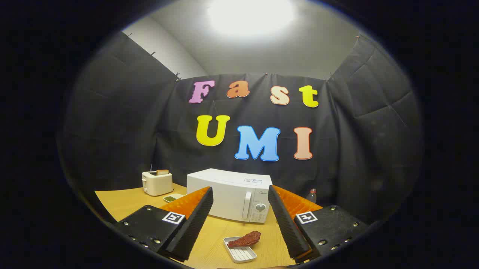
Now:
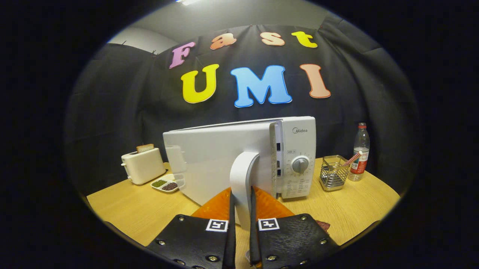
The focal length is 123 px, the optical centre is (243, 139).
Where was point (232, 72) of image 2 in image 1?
[238, 128]
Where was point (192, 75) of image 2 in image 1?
[207, 119]
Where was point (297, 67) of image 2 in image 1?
[291, 130]
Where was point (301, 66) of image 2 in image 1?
[294, 129]
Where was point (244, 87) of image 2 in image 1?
[245, 144]
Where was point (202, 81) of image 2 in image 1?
[214, 128]
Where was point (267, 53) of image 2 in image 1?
[271, 112]
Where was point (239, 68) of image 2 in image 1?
[244, 125]
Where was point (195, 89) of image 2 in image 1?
[207, 133]
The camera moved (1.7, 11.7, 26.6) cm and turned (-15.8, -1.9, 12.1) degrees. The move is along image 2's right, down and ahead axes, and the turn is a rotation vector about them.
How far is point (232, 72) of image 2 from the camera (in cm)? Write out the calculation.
Same point in image 1: (238, 128)
Lens distortion: too large to triangulate
Estimated depth ~ 68.7 cm
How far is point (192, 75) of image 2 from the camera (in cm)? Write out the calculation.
Same point in image 1: (207, 119)
Lens distortion: too large to triangulate
Estimated depth ~ 73.0 cm
